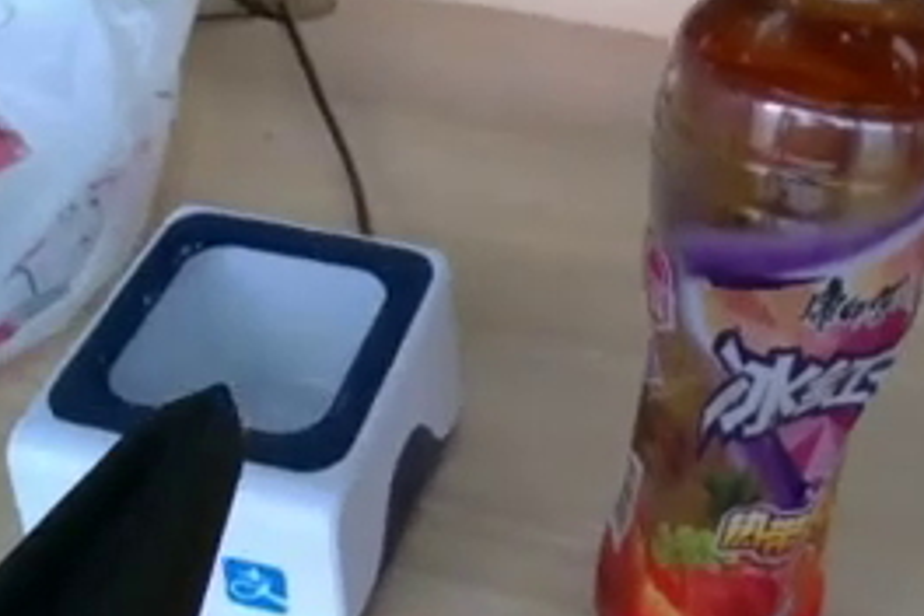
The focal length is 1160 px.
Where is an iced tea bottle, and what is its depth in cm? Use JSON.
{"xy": [817, 92], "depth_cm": 19.7}
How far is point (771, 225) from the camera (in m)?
0.21
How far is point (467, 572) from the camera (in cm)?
36.4
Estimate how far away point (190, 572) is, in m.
0.11
